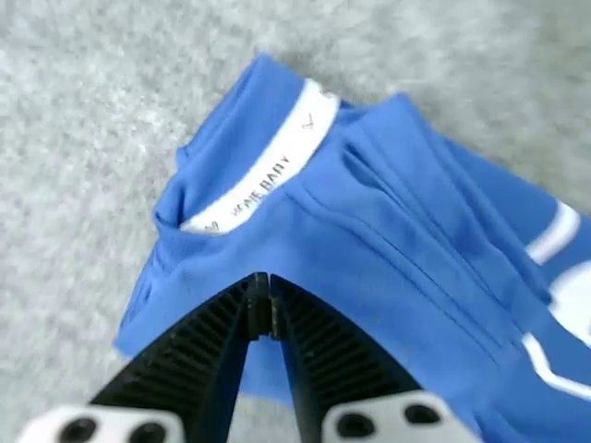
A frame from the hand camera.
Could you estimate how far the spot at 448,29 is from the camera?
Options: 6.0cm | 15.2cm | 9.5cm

15.2cm

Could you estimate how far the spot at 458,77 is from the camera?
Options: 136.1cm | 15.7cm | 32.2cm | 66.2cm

15.7cm

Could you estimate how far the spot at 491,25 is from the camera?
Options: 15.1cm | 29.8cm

15.1cm

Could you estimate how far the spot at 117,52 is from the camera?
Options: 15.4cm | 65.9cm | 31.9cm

15.4cm

